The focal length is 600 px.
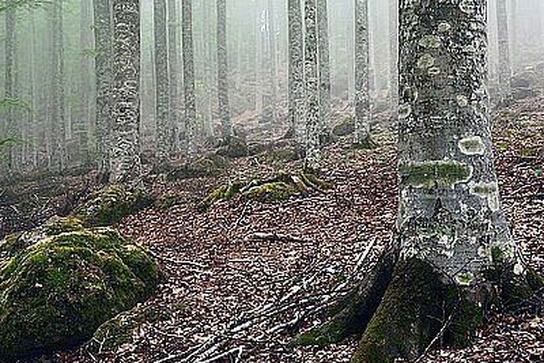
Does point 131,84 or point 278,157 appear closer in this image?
point 131,84

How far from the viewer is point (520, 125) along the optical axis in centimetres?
1600

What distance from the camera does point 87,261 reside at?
6113mm

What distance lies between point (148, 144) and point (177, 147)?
540 centimetres

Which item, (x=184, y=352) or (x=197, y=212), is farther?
(x=197, y=212)

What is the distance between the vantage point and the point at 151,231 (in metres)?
9.76

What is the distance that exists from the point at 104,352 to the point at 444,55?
372 cm

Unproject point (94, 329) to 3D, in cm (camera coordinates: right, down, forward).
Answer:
(-166, 139, 570)

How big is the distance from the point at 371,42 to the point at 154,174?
1009 inches

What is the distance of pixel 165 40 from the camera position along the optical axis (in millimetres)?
17679

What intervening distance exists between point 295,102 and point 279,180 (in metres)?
3.95

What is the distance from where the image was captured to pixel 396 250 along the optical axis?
4392 millimetres

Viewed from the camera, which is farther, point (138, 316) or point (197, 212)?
point (197, 212)

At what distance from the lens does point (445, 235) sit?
4.13 m

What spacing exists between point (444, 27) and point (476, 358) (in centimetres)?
223

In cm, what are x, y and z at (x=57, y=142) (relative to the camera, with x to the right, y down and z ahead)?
(-811, -150, 2292)

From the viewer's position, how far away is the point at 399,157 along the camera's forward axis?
448cm

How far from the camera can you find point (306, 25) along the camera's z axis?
501 inches

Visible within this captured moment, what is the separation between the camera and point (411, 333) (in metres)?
4.03

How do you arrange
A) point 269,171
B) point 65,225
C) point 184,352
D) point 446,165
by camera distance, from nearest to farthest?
point 446,165
point 184,352
point 65,225
point 269,171

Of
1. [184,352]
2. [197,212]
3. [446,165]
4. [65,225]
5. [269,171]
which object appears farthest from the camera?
[269,171]

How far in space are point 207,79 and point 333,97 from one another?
9.93 metres

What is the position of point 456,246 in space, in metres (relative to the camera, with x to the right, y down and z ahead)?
(1.27, 0.45, 4.11)
